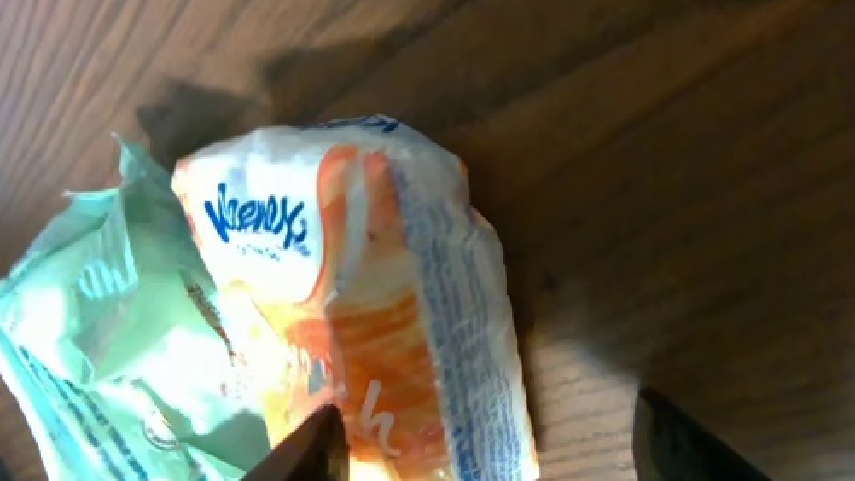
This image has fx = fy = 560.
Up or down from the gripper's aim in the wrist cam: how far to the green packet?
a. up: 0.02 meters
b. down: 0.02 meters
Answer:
a
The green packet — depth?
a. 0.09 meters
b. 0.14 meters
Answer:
a
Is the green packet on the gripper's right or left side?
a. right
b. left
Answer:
b
